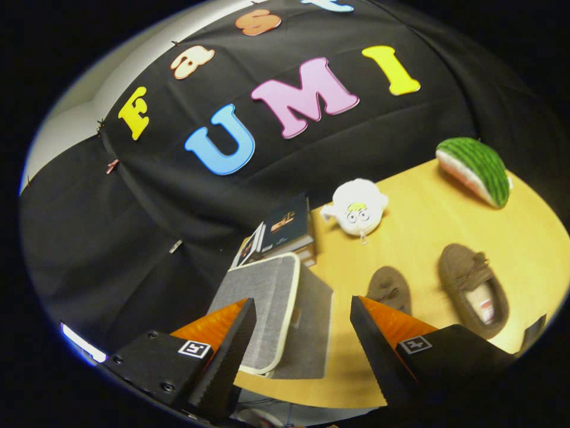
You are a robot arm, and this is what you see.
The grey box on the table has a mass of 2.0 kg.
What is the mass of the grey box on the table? The grey box has a mass of 2.0 kg.
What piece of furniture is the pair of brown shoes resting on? A table
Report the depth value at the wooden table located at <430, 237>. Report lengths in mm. 366 millimeters
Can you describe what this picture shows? A fisheye view shows a two-jawed gripper over a light wooden table holding a grey box, some books, a white toy with a face, brown shoes and a watermelon-like item, with colourful letters on a black cloth behind.
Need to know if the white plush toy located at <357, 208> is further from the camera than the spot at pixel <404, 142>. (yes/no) no
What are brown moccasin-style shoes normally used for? Wearing on the feet
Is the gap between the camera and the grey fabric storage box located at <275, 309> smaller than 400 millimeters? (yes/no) yes
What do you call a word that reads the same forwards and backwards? A palindrome
